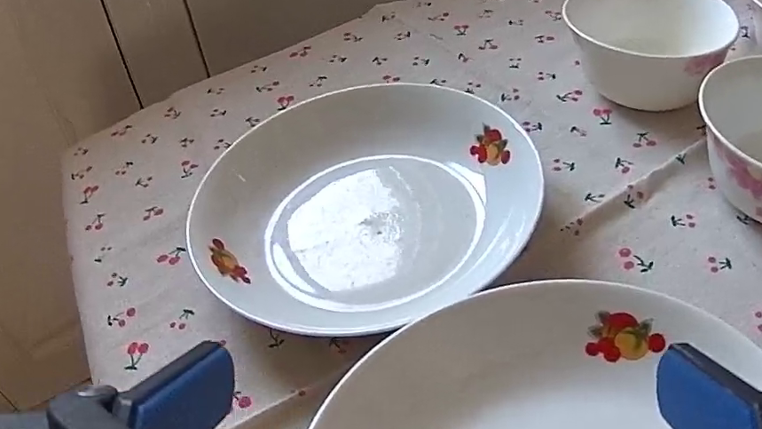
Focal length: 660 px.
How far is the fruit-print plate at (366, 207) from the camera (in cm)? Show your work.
Physical size ~ 17.7 cm
Edge pixels: (203, 280), (526, 135)
Apparent size = sqrt((526 - 203)**2 + (280 - 135)**2) = 354 px
Depth = focal length * physical size / apparent size = 660 * 17.7 / 354 = 33.0 cm
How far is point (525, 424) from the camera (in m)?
0.252
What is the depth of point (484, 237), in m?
0.329
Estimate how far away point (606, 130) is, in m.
0.391
